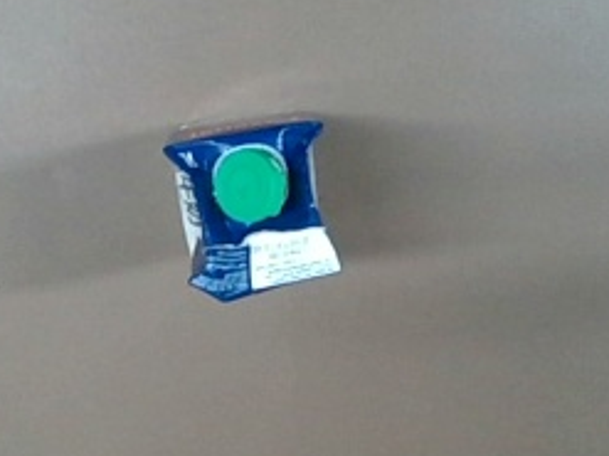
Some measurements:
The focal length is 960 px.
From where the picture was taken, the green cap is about forty centimetres away.
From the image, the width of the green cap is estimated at three centimetres.
